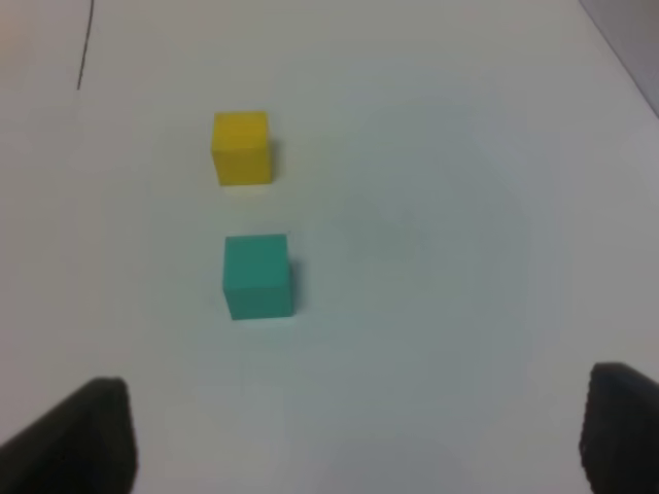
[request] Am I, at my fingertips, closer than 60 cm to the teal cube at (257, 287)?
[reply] yes
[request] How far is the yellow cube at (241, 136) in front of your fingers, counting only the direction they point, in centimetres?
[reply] 35 cm
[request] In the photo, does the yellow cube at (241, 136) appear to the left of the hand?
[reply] yes
